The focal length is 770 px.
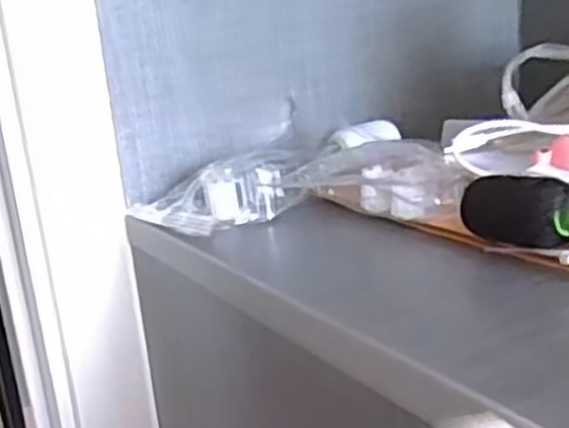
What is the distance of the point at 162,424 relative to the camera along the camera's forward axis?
543mm

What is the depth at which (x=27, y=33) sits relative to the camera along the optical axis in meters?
0.447

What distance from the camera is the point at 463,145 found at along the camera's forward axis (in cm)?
44.3

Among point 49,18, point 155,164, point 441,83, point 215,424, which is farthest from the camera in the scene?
point 441,83

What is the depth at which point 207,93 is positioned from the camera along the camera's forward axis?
0.510 meters

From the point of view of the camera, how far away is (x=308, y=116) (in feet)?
1.806

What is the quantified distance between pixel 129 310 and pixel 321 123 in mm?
189

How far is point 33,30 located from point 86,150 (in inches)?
3.03

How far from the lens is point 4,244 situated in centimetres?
51.7

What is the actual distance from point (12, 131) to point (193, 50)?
126mm

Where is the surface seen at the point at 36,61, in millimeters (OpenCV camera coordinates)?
(-147, -90, 453)

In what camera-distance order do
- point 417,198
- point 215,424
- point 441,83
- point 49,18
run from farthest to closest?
point 441,83 > point 215,424 > point 49,18 > point 417,198

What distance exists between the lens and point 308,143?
1.813 feet

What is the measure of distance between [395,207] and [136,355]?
0.221 metres

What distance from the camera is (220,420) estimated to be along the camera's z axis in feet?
1.819

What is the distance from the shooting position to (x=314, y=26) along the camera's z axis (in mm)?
543

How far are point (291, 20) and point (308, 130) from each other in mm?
76

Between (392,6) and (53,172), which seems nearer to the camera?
(53,172)

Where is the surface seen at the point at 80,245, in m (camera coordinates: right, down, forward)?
(-0.132, 0.020, 0.489)

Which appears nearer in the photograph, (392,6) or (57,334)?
(57,334)

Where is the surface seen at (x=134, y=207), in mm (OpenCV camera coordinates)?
(-97, -4, 492)

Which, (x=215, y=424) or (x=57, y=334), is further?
(x=215, y=424)

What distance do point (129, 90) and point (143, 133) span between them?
2.8cm
